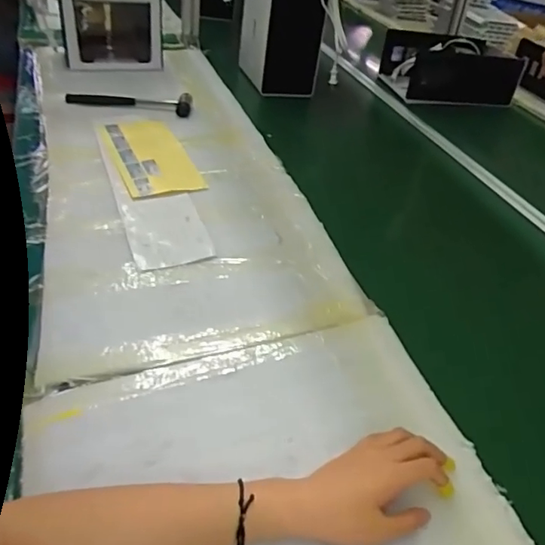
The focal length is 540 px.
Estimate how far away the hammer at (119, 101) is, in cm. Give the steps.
Edges: (67, 103), (192, 103)
Actual span across the line of sight ≈ 25.4 cm
Span in pixels = 192 - 67 = 125 px
Depth = focal length * actual span / span in pixels = 540 * 25.4 / 125 = 109.7 cm
